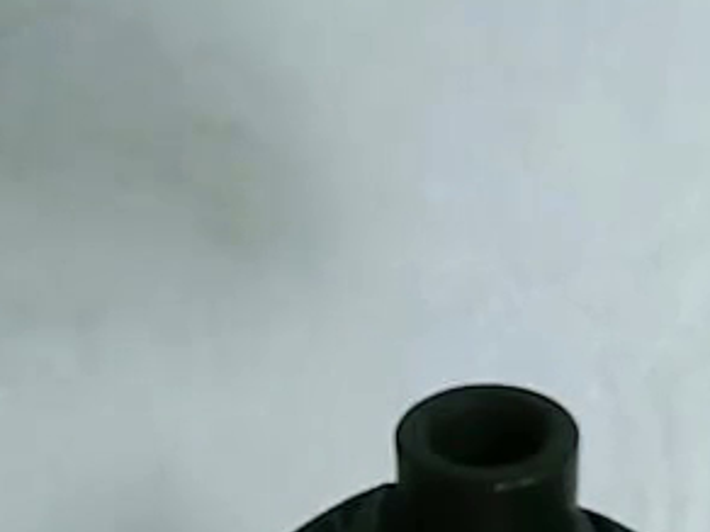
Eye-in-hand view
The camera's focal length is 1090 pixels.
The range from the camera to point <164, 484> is 19.4 cm.
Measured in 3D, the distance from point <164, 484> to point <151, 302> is 3.1 cm.
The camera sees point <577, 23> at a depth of 18.7 cm.
